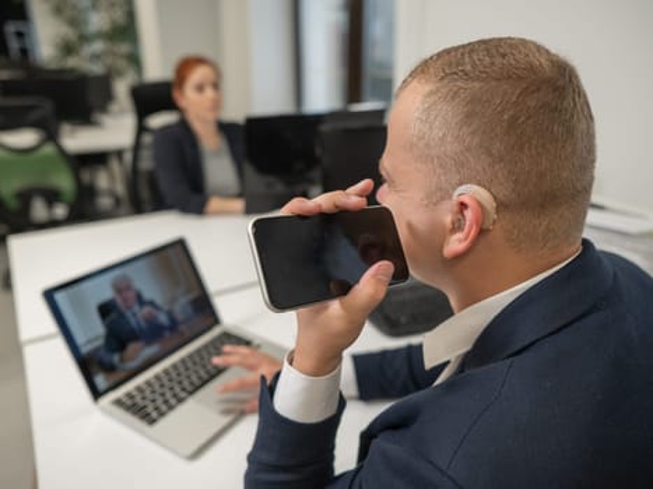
the laptop at (x=153, y=345) physical width (millimetres):
284
the smartphone at (x=322, y=254) max extent (millimetres):
147
the white shirt cuff at (x=306, y=394) width estimate (millimetres):
66
shallower of the laptop keyboard at (x=176, y=382) and the smartphone at (x=322, y=254):
smartphone
the smartphone at (x=322, y=254) physical width (millimetres):
85
